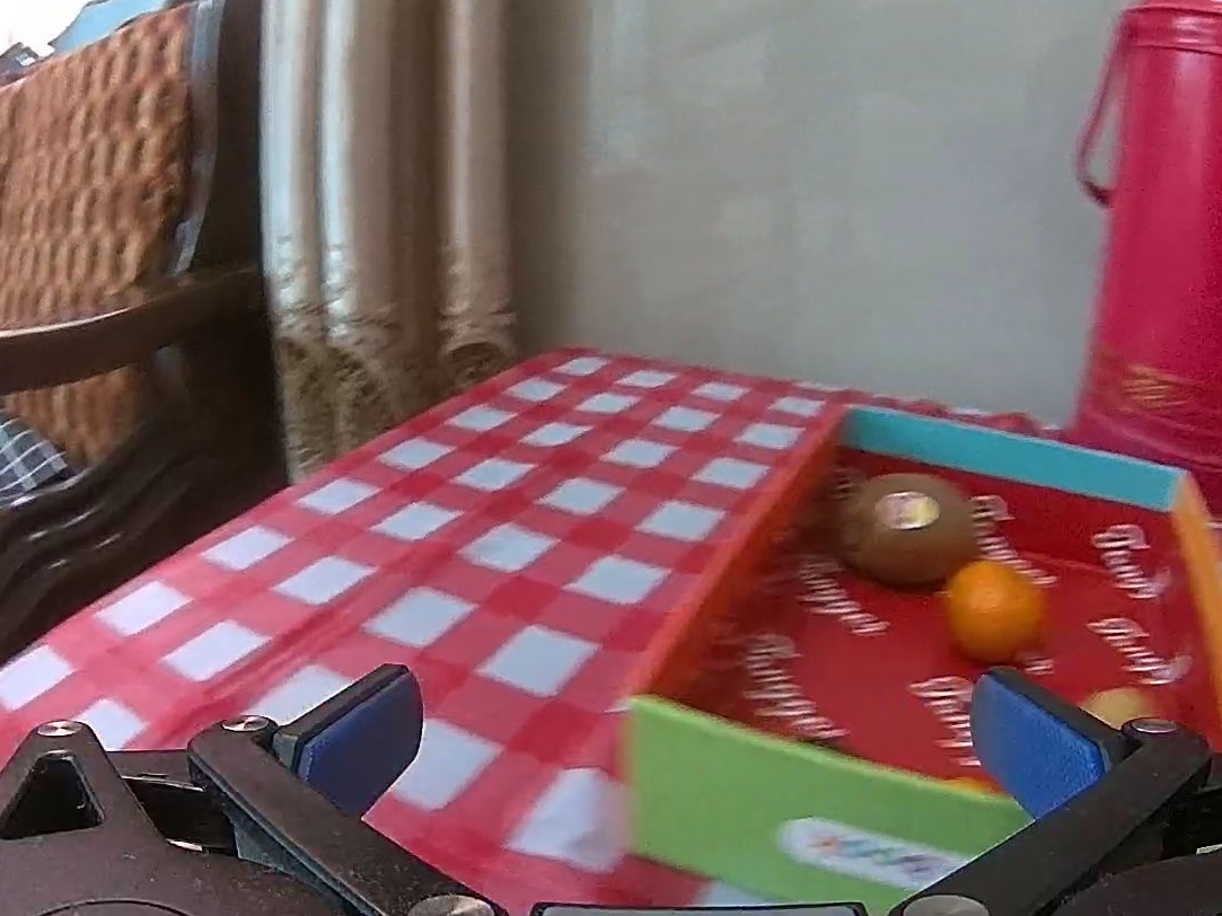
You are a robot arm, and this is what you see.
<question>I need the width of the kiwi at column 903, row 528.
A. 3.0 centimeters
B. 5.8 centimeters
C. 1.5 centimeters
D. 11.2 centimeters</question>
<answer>B</answer>
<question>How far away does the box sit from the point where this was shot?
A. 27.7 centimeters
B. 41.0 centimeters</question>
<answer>A</answer>
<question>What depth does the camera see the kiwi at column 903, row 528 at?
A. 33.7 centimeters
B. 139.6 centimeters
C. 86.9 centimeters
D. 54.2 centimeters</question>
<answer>A</answer>
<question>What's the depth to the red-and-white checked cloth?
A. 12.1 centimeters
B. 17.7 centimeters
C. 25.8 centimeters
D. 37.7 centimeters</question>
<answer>D</answer>
